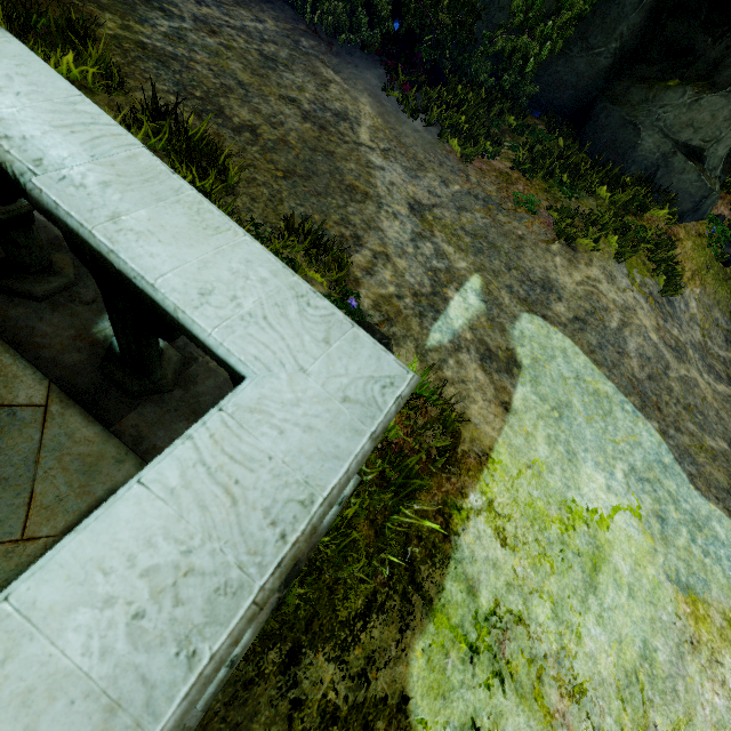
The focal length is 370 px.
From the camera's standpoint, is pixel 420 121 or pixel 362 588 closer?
pixel 362 588

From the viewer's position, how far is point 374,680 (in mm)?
2070

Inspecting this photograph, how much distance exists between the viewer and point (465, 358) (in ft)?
13.3

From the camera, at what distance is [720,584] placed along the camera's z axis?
150 inches

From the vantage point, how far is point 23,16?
128 inches

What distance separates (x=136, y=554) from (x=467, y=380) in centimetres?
365

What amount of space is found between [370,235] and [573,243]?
4.26 m

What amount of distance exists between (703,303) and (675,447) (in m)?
4.77

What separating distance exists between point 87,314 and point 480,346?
12.3ft

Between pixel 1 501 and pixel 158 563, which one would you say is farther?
pixel 1 501

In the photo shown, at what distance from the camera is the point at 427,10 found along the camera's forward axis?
23.0ft

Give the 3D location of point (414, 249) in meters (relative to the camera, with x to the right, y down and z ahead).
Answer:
(0.64, -1.52, 4.78)

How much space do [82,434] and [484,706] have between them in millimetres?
2796

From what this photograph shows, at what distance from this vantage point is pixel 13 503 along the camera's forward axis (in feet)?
3.70

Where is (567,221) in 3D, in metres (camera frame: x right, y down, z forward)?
(3.62, -2.60, 6.57)

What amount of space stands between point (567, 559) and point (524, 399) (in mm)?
1603

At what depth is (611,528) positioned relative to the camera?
362 cm

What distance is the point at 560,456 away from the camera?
12.6 ft

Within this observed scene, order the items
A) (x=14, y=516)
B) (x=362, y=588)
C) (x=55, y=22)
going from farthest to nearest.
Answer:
(x=55, y=22) → (x=362, y=588) → (x=14, y=516)

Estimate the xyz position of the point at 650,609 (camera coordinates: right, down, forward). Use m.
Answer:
(2.56, 2.19, 3.29)

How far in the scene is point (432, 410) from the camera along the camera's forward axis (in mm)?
3418

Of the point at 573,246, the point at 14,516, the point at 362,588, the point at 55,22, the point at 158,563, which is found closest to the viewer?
the point at 158,563

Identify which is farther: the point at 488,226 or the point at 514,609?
the point at 488,226
